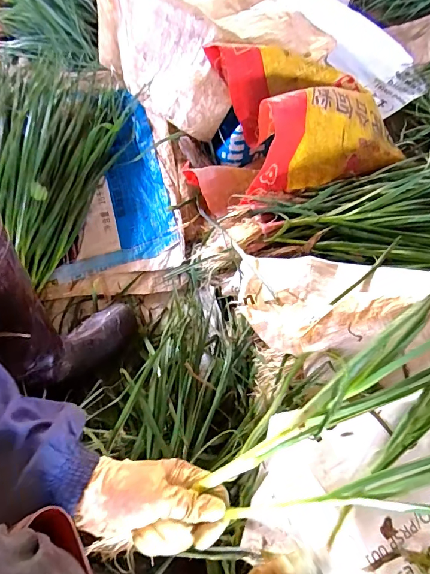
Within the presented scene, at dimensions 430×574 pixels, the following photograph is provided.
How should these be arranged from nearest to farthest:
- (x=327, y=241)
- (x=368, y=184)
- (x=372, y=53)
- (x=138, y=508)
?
(x=138, y=508) → (x=327, y=241) → (x=368, y=184) → (x=372, y=53)

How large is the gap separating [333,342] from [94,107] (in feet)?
2.507

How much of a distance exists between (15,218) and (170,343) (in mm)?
418

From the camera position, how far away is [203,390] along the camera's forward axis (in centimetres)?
60.8

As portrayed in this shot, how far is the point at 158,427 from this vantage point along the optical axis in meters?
0.581

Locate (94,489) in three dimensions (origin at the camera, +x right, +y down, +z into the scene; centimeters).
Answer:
(-9.4, 15.8, 30.5)

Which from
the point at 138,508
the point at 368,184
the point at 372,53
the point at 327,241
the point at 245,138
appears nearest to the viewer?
the point at 138,508

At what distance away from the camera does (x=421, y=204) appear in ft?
2.224

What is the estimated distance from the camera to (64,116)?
2.903ft

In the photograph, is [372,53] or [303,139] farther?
[372,53]

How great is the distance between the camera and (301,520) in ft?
1.558

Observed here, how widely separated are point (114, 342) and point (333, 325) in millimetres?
397

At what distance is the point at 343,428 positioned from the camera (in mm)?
454

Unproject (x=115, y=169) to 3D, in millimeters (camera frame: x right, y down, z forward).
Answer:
(-219, -260, 866)

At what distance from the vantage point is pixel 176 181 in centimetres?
80.9

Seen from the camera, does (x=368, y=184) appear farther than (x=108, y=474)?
Yes

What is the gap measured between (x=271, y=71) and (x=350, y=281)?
49.7 cm

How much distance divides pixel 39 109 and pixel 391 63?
89.9cm

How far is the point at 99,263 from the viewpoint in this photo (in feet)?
2.662

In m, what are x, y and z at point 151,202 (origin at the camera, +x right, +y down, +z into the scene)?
(-0.135, -0.180, 0.831)

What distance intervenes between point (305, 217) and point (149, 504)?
499 mm

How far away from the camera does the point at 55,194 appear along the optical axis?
2.682 feet

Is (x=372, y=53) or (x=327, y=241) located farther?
(x=372, y=53)
